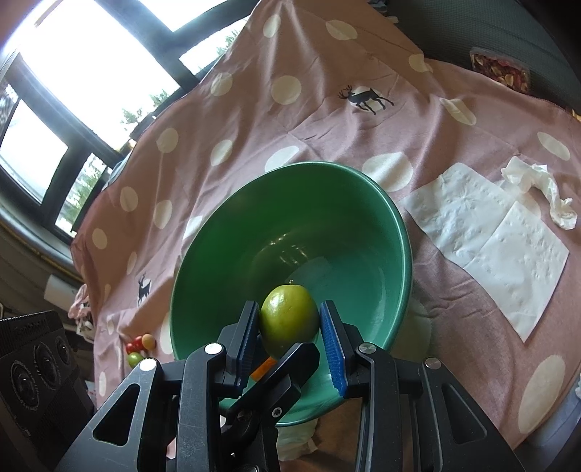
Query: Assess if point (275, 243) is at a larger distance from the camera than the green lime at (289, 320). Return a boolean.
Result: true
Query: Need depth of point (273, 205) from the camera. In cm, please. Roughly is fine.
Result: Estimated at 22 cm.
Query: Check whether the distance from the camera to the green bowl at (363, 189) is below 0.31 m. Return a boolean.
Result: true
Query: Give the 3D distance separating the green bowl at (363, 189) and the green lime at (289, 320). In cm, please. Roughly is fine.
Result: That's roughly 10 cm.
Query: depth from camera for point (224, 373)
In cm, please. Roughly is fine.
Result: The camera is 7 cm from point (224, 373).
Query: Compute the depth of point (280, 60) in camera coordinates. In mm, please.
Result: 348 mm, roughly.
